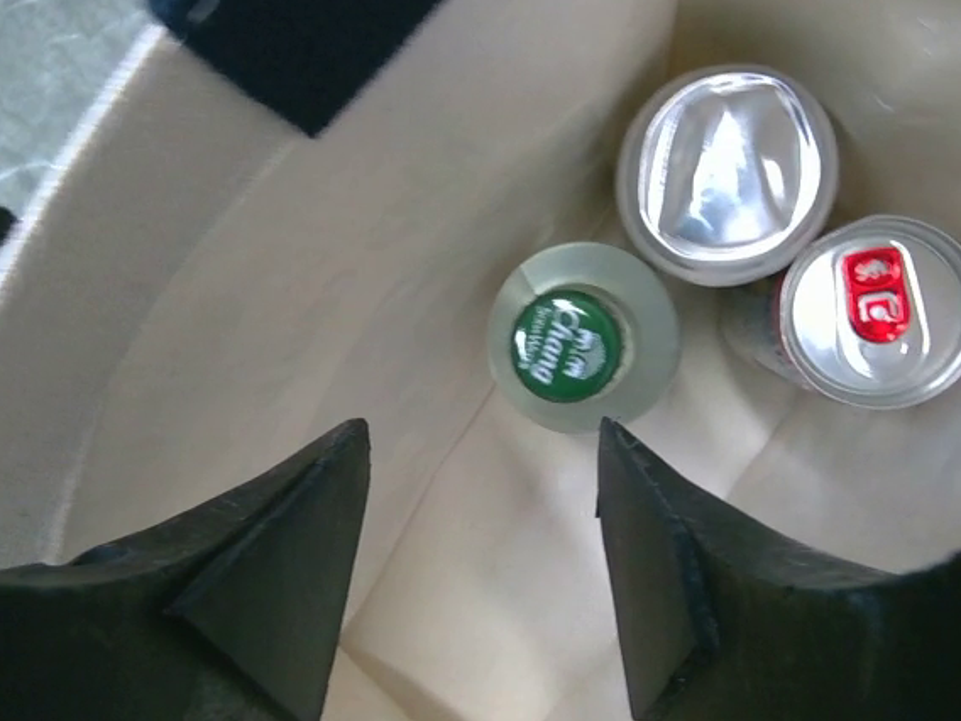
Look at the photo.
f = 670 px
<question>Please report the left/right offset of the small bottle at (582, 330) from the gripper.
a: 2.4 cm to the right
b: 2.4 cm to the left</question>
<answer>a</answer>
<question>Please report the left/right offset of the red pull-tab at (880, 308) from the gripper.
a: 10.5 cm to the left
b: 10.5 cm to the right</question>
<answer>b</answer>
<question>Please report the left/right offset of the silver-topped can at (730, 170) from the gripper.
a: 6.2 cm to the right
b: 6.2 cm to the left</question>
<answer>a</answer>
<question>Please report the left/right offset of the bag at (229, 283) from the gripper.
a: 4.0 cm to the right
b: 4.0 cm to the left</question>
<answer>b</answer>
